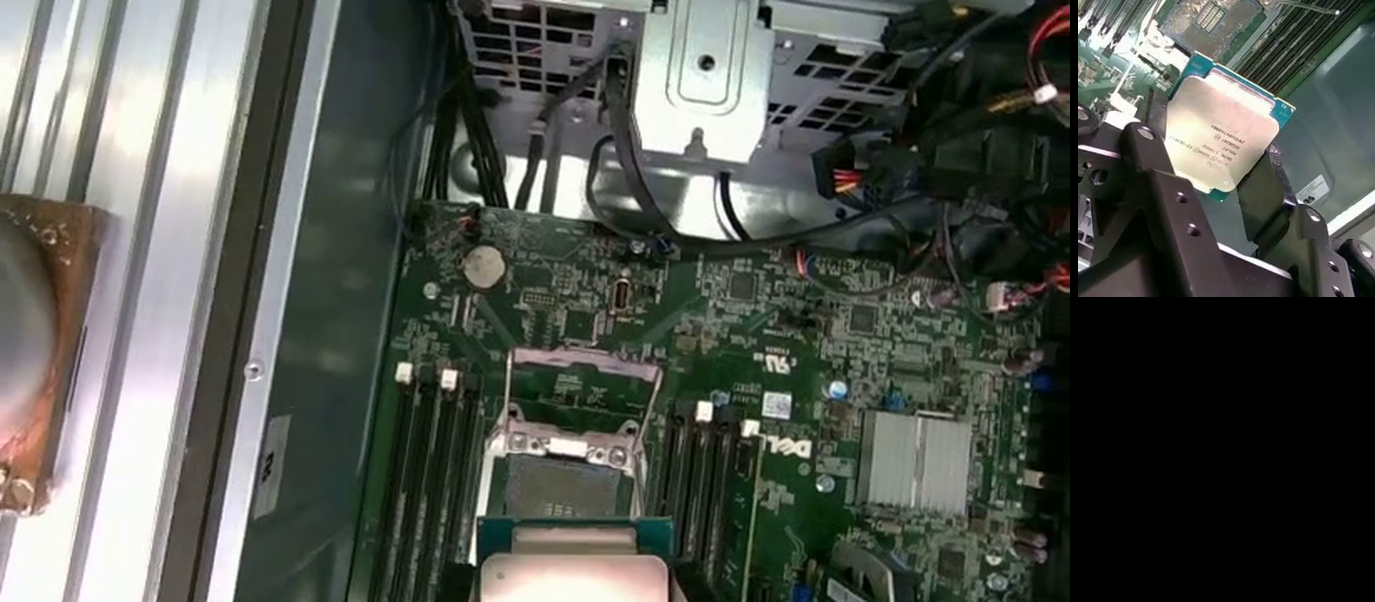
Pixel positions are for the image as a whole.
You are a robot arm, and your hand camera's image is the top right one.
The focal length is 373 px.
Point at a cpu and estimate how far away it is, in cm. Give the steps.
Pixel: (1224, 137)
Opposite edges: (1167, 102), (1260, 156)
Size in the image = √((1260 - 1167)² + (156 - 102)²) = 108 px
Physical size ≈ 4.3 cm
Distance = focal length × physical size / size in the image = 373 × 4.3 / 108 = 14.9 cm
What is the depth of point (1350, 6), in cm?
26.4
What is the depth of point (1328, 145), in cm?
23.5
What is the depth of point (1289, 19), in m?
0.270
